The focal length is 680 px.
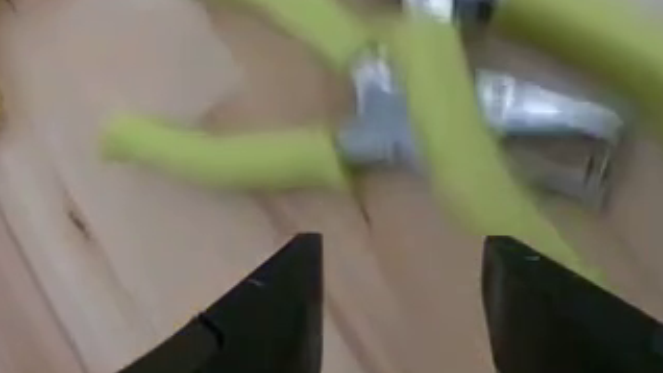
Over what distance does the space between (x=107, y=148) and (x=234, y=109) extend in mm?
38

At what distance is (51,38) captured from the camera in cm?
21.5

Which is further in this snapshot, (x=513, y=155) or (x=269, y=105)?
(x=269, y=105)

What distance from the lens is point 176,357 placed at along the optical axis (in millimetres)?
68

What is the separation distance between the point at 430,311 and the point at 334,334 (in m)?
0.03

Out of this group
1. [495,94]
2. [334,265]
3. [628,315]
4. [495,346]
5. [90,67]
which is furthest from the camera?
[90,67]

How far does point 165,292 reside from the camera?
0.658ft

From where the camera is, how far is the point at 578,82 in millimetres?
157

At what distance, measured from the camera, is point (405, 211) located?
0.17 metres

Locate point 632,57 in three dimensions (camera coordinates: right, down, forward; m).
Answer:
(0.062, -0.027, 0.138)

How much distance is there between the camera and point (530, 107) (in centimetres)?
15.6

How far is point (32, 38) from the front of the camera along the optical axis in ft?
0.71

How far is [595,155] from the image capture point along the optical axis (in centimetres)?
15.7

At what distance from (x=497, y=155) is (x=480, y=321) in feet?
0.17

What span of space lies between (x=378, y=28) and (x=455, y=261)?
6.1cm

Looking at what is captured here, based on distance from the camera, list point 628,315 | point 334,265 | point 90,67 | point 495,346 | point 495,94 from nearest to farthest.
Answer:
point 628,315 < point 495,346 < point 495,94 < point 334,265 < point 90,67

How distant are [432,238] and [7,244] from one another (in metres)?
0.14

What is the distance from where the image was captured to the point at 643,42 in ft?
0.45

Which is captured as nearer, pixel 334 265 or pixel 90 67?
pixel 334 265

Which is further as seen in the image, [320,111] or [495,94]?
[320,111]

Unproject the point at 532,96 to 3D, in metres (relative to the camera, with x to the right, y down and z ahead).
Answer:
(0.047, -0.021, 0.157)

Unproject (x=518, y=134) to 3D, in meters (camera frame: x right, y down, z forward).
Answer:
(0.044, -0.012, 0.160)

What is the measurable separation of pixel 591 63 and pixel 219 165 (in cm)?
9.4
